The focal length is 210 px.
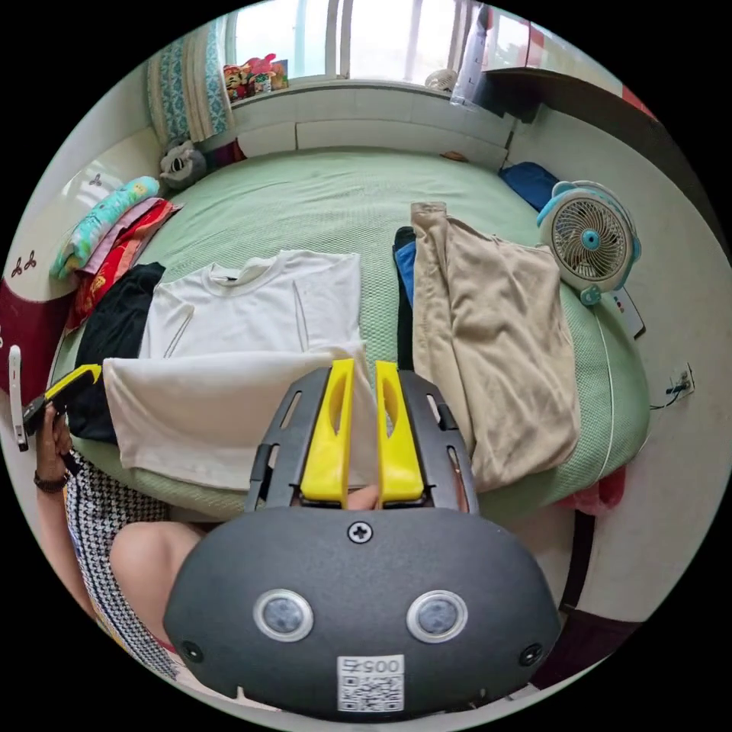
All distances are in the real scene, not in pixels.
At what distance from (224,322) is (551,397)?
1.739ft

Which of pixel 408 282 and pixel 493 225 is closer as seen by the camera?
pixel 408 282

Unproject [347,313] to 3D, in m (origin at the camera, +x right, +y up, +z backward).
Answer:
(-0.036, 0.095, -0.342)

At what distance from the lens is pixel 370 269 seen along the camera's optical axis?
0.39 metres

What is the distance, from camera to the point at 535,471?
0.20m

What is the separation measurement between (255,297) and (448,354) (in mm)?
354

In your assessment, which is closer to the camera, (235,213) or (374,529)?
(374,529)

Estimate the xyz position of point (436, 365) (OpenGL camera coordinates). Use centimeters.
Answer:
(6.8, 0.6, -20.7)

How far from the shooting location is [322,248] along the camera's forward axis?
41.4cm

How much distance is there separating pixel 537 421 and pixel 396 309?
10.59 inches

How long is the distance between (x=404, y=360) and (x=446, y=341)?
3.14 inches

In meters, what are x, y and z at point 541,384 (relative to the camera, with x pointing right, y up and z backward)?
(0.210, -0.016, -0.208)

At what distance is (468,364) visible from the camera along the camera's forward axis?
203 millimetres

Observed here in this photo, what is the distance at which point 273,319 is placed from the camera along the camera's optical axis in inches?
13.46

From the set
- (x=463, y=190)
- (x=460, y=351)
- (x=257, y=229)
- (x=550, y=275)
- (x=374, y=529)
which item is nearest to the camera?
(x=374, y=529)

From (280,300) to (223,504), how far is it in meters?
0.36

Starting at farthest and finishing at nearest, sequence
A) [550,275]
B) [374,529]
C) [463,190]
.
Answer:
[463,190], [550,275], [374,529]

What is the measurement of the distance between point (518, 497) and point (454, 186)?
101.8 cm

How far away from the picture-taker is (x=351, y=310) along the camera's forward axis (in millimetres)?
344

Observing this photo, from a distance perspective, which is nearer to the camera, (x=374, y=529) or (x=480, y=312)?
(x=374, y=529)

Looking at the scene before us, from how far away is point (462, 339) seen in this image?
0.710ft

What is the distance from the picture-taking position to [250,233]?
43.8 cm

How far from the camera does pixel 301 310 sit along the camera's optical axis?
34.7 cm
